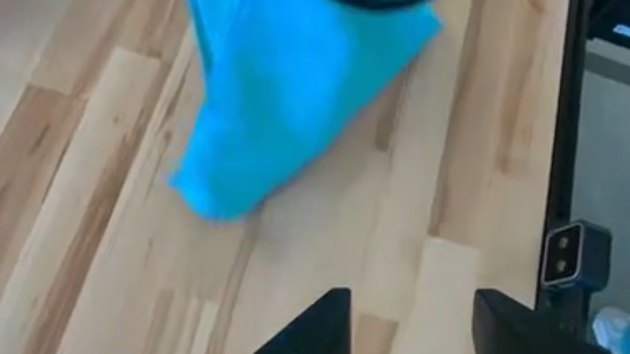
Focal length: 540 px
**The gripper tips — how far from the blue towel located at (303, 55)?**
~31.8 cm

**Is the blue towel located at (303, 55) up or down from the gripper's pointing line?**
up

